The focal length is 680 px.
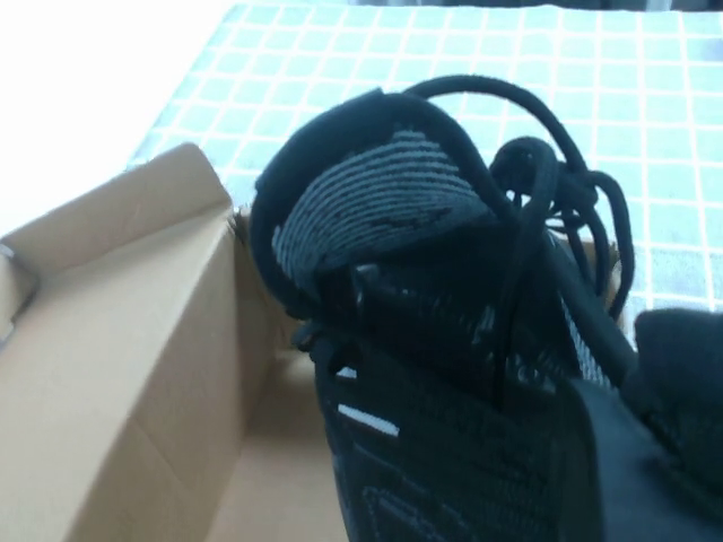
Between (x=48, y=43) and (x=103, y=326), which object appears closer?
(x=103, y=326)

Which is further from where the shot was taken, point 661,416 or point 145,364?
point 145,364

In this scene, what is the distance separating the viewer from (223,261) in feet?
1.256

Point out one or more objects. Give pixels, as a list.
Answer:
- grey-lined heel collar (379, 208)

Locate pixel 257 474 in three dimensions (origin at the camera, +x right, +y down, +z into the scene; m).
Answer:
(-0.062, 0.116, 0.421)

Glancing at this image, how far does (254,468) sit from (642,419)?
35.5cm

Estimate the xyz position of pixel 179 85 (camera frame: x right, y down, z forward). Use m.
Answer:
(-0.184, -0.208, 0.712)

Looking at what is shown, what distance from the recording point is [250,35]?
763 millimetres

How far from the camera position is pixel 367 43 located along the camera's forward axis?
0.722 metres

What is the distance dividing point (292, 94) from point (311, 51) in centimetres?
7.6

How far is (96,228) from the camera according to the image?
450 millimetres

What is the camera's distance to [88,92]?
0.576 meters

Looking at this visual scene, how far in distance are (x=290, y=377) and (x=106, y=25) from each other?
354mm

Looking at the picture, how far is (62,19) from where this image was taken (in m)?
0.537

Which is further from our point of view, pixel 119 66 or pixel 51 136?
pixel 119 66

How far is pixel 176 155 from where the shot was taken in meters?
0.383

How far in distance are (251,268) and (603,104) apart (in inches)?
14.59

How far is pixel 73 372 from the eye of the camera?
37.3cm
